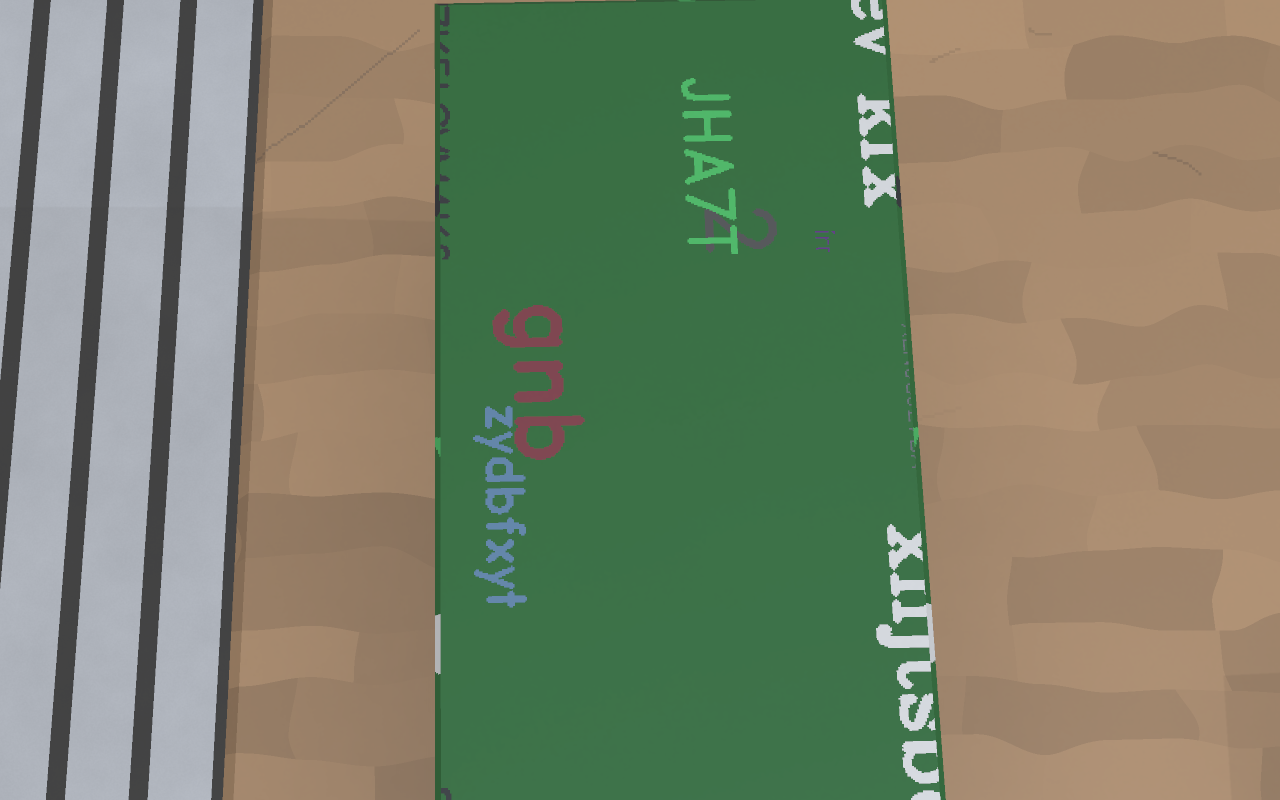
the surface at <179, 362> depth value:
46.5in
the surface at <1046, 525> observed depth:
17.0in
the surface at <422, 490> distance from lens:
17.0in
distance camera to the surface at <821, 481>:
13.8in
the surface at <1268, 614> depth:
16.8in
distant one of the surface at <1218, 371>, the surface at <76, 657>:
the surface at <76, 657>
